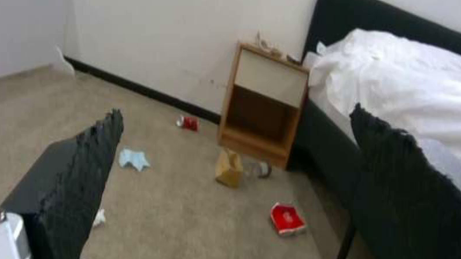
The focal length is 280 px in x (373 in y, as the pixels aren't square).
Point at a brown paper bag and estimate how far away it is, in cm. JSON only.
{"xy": [229, 169], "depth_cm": 118.4}
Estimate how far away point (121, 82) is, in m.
1.807
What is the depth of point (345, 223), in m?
1.251
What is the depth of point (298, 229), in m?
1.078
